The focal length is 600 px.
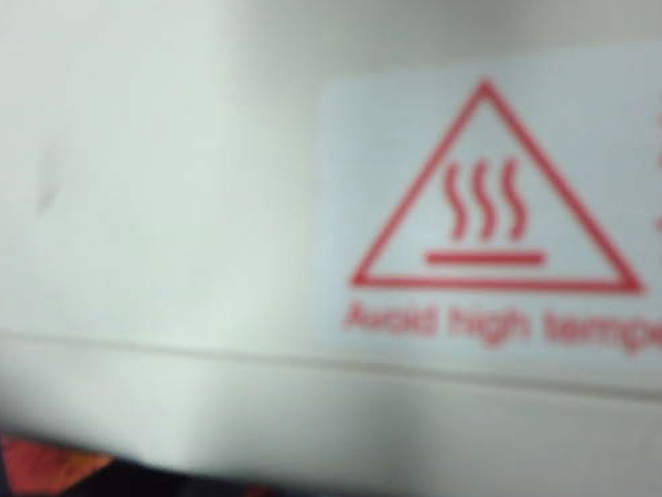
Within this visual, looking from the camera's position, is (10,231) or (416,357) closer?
(416,357)

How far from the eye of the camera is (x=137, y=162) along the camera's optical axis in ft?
0.25

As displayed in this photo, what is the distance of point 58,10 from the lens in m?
0.08

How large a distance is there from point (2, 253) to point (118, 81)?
31 millimetres

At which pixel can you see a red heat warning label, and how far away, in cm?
[525,201], 5.7 cm

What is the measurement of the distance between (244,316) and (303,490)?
0.02 metres

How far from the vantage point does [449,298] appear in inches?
2.40

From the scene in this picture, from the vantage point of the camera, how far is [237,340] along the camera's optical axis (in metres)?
0.07

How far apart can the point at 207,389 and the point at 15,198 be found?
0.04 metres

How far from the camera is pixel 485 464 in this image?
5.9 centimetres

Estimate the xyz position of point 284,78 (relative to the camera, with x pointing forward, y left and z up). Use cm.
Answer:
(6.8, 0.5, 1.9)

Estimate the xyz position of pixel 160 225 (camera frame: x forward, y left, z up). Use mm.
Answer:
(75, 21, 3)

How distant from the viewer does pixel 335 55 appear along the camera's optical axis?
6.6cm

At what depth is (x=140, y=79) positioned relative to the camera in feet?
0.25

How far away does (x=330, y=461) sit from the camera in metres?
0.07

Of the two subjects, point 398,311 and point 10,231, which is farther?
point 10,231

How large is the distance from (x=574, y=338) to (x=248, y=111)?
0.04 meters
